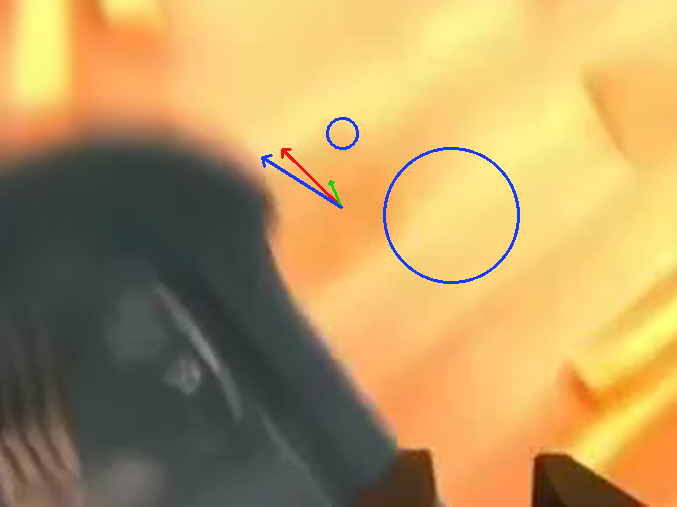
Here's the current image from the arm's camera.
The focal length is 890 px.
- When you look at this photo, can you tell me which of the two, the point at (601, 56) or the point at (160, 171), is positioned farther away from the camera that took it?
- The point at (601, 56)
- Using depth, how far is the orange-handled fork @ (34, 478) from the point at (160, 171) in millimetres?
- Roughly 110 mm
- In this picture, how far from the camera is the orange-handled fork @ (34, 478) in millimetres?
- Roughly 294 mm
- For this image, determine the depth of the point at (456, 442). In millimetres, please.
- Roughly 335 mm
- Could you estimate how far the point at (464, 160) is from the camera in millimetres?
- Roughly 344 mm
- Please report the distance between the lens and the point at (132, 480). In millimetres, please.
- Roughly 302 mm
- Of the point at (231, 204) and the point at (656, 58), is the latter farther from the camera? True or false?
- True
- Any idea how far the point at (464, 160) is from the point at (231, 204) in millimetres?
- Roughly 92 mm
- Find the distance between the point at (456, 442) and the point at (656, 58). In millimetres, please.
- Roughly 181 mm
